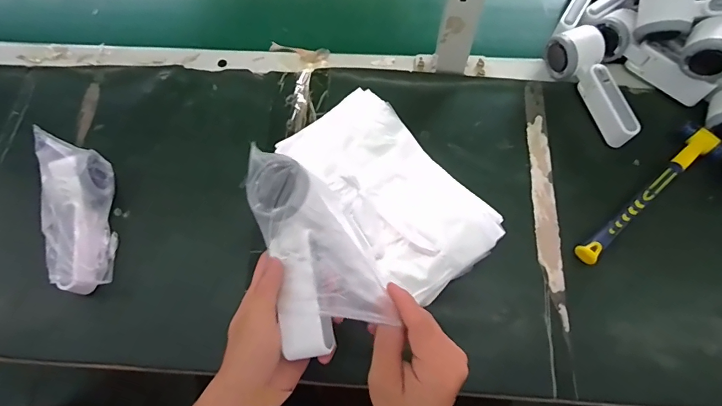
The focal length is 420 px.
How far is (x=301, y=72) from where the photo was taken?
1.963 ft

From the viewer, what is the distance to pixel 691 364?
433mm

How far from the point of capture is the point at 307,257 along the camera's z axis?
1.133 ft

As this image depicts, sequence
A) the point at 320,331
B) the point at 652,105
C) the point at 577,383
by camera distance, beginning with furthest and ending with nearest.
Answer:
the point at 652,105 > the point at 577,383 > the point at 320,331

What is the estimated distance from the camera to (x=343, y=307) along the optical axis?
1.090ft

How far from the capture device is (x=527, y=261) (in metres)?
0.485

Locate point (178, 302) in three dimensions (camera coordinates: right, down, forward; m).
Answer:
(-0.222, 0.121, 0.509)

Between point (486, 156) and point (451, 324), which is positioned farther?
point (486, 156)

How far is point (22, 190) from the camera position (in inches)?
21.17

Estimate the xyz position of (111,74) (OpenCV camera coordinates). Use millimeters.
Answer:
(-363, -186, 606)

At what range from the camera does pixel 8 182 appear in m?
0.546

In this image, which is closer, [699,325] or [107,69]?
[699,325]

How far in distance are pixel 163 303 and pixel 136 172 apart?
17.9 centimetres

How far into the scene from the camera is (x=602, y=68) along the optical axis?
1.746 ft

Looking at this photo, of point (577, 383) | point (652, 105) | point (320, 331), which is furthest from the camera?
point (652, 105)

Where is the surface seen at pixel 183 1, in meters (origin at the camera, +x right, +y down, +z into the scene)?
(-0.745, -0.847, 1.754)

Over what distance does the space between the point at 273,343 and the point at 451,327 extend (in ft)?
0.669

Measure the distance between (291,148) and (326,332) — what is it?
0.220 m

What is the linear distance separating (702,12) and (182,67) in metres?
0.675

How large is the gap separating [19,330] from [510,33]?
28.96 inches

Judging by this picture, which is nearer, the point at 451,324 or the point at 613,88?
the point at 451,324

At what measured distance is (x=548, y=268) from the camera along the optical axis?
1.589ft

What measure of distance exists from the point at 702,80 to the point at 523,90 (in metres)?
0.213
